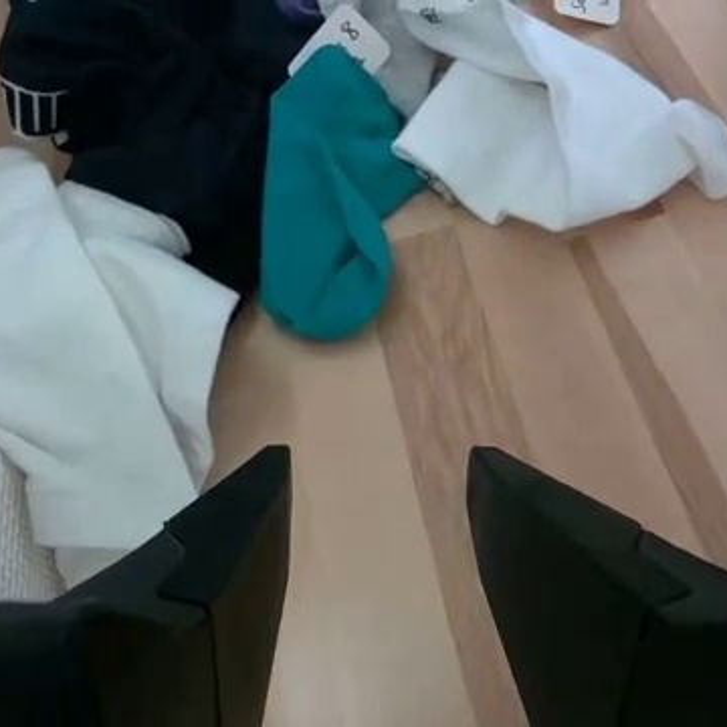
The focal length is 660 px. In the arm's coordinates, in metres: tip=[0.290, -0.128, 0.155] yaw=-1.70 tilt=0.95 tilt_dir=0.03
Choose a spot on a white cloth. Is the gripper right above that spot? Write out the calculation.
White cloth: at (505, 128)
Going straight down, the gripper lands at: (444, 646)
Offset right in the image: about 0.053 m
Offset up in the image: about 0.218 m
Image right, in the arm's axes = (cos(yaw), sin(yaw)) = (cos(-1.70), sin(-1.70)) = (-0.129, -0.992)
Image up, in the arm's axes = (-sin(yaw), cos(yaw)) = (0.992, -0.129)
Move = offset right * image right + offset up * image up = 0.053 * (-0.129, -0.992) + 0.218 * (0.992, -0.129) = (0.209, -0.081) m
Target = tip + move = (0.290, -0.128) + (0.209, -0.081) = (0.499, -0.209) m
Distance to move = sqrt(0.209^2 + (-0.081)^2) = 0.224 m
Lined up (within 0.02 m)? 0.224 >= 0.02, so no
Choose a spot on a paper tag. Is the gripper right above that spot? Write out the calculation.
Paper tag: at (344, 31)
Going straight down, the gripper lands at: (444, 646)
Offset right in the image: about -0.016 m
Offset up in the image: about 0.281 m
Image right, in the arm's axes = (cos(yaw), sin(yaw)) = (cos(-1.70), sin(-1.70)) = (-0.129, -0.992)
Image up, in the arm's axes = (-sin(yaw), cos(yaw)) = (0.992, -0.129)
Move = offset right * image right + offset up * image up = -0.016 * (-0.129, -0.992) + 0.281 * (0.992, -0.129) = (0.281, -0.020) m
Target = tip + move = (0.290, -0.128) + (0.281, -0.020) = (0.571, -0.148) m
Distance to move = sqrt(0.281^2 + (-0.020)^2) = 0.282 m
Lined up (within 0.02 m)? 0.282 >= 0.02, so no
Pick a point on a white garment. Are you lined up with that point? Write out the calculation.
White garment: at (21, 295)
Going straight down, the gripper lands at: (444, 646)
Offset right in the image: about -0.147 m
Offset up in the image: about 0.121 m
Image right, in the arm's axes = (cos(yaw), sin(yaw)) = (cos(-1.70), sin(-1.70)) = (-0.129, -0.992)
Image up, in the arm's axes = (-sin(yaw), cos(yaw)) = (0.992, -0.129)
Move = offset right * image right + offset up * image up = -0.147 * (-0.129, -0.992) + 0.121 * (0.992, -0.129) = (0.139, 0.130) m
Target = tip + move = (0.290, -0.128) + (0.139, 0.130) = (0.429, 0.002) m
Distance to move = sqrt(0.139^2 + 0.130^2) = 0.190 m
Lined up (within 0.02 m)? 0.190 >= 0.02, so no
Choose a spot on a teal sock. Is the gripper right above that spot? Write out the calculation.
Teal sock: at (340, 182)
Going straight down, the gripper lands at: (444, 646)
Offset right in the image: about -0.025 m
Offset up in the image: about 0.191 m
Image right, in the arm's axes = (cos(yaw), sin(yaw)) = (cos(-1.70), sin(-1.70)) = (-0.129, -0.992)
Image up, in the arm's axes = (-sin(yaw), cos(yaw)) = (0.992, -0.129)
Move = offset right * image right + offset up * image up = -0.025 * (-0.129, -0.992) + 0.191 * (0.992, -0.129) = (0.193, 0.000) m
Target = tip + move = (0.290, -0.128) + (0.193, 0.000) = (0.483, -0.128) m
Distance to move = sqrt(0.193^2 + 0.000^2) = 0.193 m
Lined up (within 0.02 m)? 0.193 >= 0.02, so no
